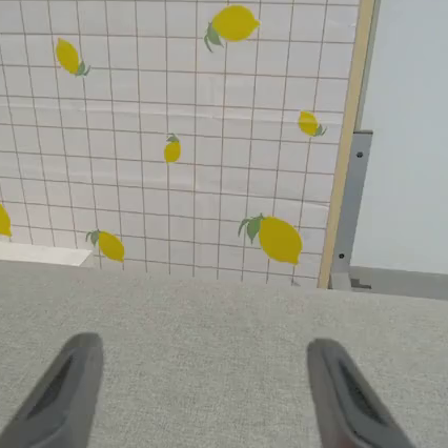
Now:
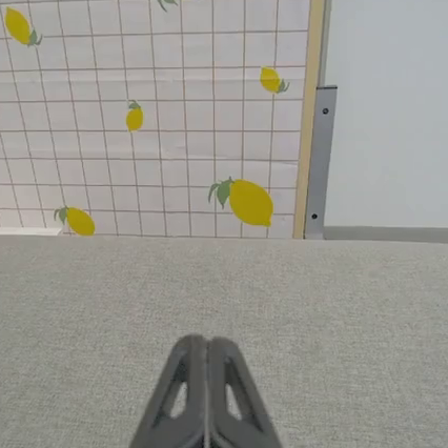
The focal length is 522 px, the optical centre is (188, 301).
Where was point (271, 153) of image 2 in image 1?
[304, 193]
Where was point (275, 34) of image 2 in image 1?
[316, 80]
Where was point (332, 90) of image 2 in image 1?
[368, 135]
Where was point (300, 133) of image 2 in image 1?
[333, 176]
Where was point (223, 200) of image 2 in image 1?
[252, 235]
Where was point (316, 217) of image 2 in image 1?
[342, 256]
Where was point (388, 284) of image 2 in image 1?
[418, 347]
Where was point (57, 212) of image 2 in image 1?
[89, 235]
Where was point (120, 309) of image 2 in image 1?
[154, 353]
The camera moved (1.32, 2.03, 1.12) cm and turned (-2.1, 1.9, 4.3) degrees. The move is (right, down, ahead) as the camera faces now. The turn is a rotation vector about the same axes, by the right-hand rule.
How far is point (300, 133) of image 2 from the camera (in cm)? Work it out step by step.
Match in image 1: (333, 176)
Lens distortion: small
With the camera's turn undone = (333, 176) rotated by (2.1, -1.9, -4.3) degrees = (305, 147)
Parallax in y = 147 - 133 = 14 px
Pixels from centre = 147 - 301 = -154 px
Depth = (focal length * move down - pixels from centre * move ahead) / parallax = (522 * 2.03 - (-154) * 1.12) / 14 = (1059.66 - (-172.48)) / 14 = 1232.14 / 14 = 88.0 cm
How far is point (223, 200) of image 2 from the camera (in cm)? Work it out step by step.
Match in image 1: (252, 235)
Lens distortion: small
With the camera's turn undone = (252, 235) rotated by (2.1, -1.9, -4.3) degrees = (229, 212)
Parallax in y = 212 - 200 = 12 px
Pixels from centre = 212 - 301 = -89 px
Depth = (focal length * move down - pixels from centre * move ahead) / parallax = (522 * 2.03 - (-89) * 1.12) / 12 = (1059.66 - (-99.68)) / 12 = 1159.34 / 12 = 96.6 cm
